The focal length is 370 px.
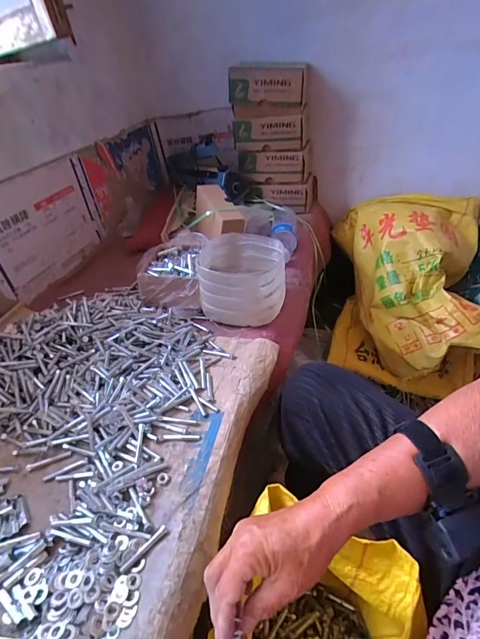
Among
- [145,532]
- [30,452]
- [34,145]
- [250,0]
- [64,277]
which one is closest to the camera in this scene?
[145,532]

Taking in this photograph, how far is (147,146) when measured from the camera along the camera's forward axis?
3.636ft

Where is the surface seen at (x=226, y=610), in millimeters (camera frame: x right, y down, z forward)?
(-11, 230, 290)

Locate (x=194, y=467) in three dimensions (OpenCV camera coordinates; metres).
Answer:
(-0.057, 0.185, 0.460)

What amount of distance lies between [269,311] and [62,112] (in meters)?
0.668

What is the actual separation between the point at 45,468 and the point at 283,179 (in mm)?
840

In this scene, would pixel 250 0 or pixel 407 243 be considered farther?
pixel 407 243

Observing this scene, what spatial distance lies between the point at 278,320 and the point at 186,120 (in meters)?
0.769

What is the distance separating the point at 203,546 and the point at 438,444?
0.859ft

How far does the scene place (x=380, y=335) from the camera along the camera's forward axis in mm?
955

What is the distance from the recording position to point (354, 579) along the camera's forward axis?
43.6 centimetres

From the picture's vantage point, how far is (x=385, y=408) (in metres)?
0.472

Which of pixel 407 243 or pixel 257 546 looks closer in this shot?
pixel 257 546

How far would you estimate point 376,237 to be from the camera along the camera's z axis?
3.148 feet

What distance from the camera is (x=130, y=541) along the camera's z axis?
0.398 m

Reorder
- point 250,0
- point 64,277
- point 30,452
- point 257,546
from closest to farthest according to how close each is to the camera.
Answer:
1. point 257,546
2. point 30,452
3. point 250,0
4. point 64,277

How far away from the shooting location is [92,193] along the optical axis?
3.052 ft

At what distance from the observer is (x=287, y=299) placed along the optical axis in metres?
0.742

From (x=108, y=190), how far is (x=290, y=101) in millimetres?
512

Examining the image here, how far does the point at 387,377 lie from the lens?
3.101ft

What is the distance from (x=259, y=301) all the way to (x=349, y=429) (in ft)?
0.848

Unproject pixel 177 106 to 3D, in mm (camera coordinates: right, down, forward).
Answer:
(-183, -627, 1080)

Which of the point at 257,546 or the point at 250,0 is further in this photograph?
the point at 250,0
